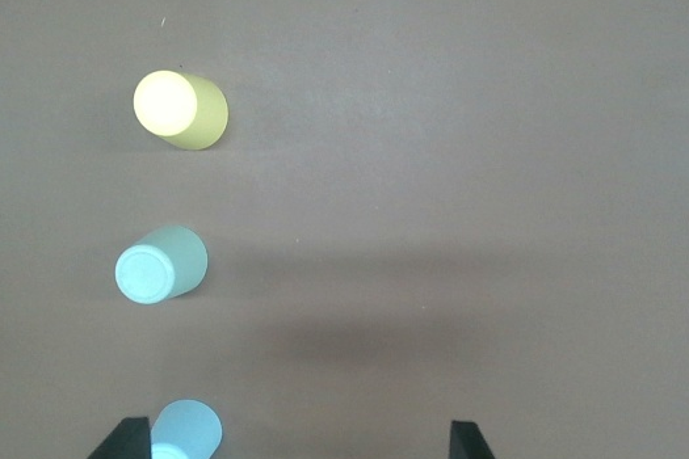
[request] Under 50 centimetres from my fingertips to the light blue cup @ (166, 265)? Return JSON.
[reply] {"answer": true}
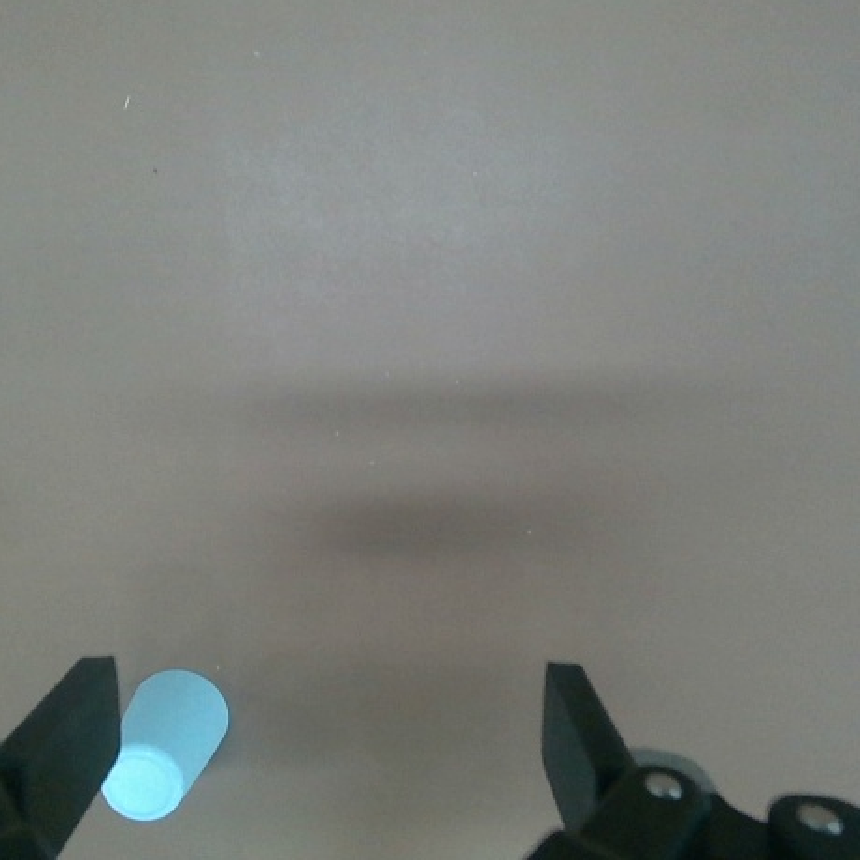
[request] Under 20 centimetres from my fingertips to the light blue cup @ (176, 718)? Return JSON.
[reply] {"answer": false}
